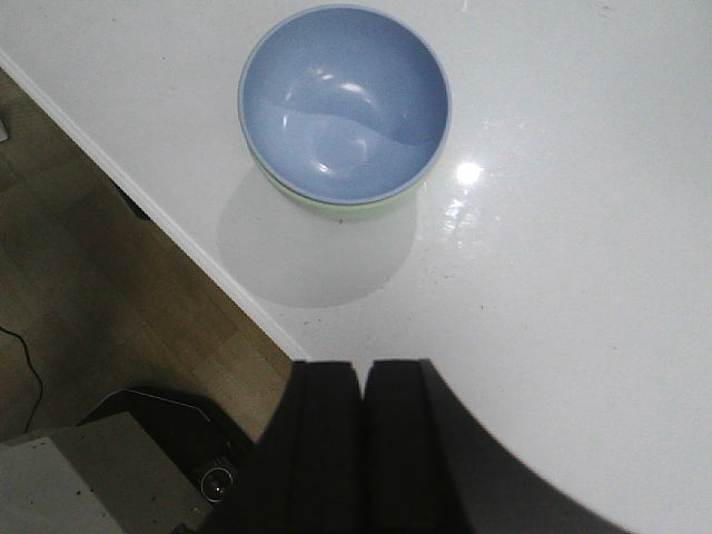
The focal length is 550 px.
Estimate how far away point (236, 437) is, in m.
1.017
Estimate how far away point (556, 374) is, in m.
0.359
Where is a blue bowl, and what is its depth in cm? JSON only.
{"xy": [345, 102], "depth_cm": 40.8}
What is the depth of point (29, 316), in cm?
111.4
